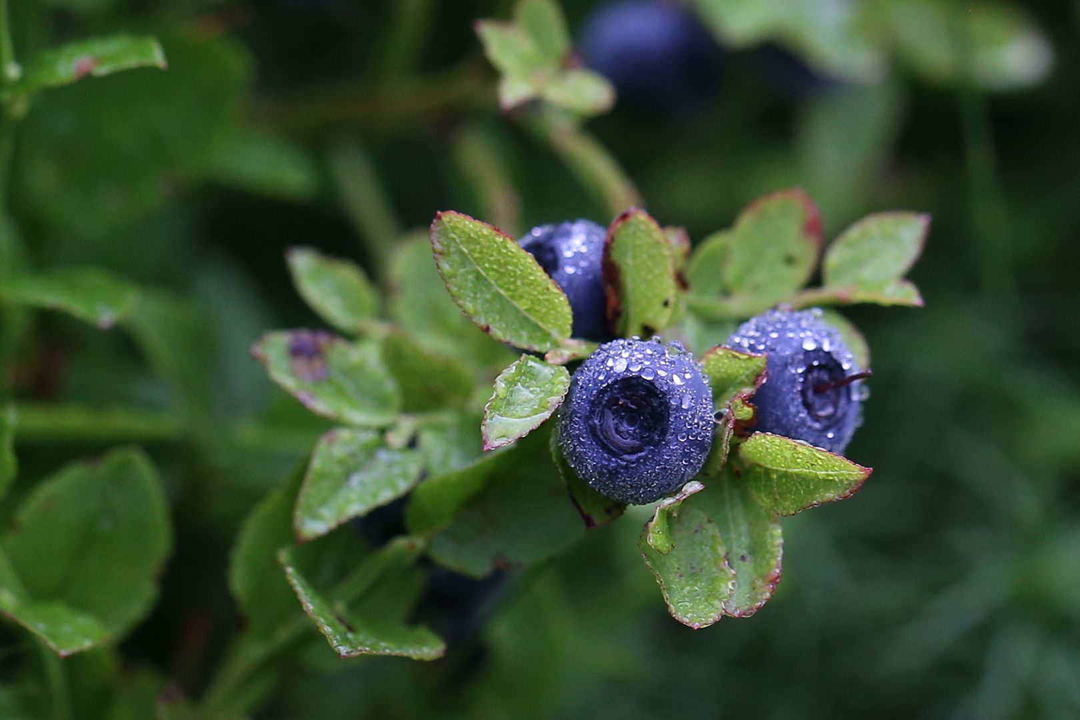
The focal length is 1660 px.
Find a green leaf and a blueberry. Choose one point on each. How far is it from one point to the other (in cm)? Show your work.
Green leaf: pixel (360, 629), depth ≈ 9.1 cm
Blueberry: pixel (636, 419), depth ≈ 8.1 cm
Offset across the image ≈ 1.9 cm
Depth offset = 9.1 - 8.1 = 1.0 cm
Total distance = sqrt(offset across the image^2 + depth offset^2) = sqrt(1.9^2 + 1.0^2) = 2.1 cm
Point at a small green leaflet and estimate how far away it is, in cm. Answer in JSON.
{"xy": [523, 399], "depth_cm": 8.1}
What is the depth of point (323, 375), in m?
0.096
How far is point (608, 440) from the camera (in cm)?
8.1
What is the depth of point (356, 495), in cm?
9.1
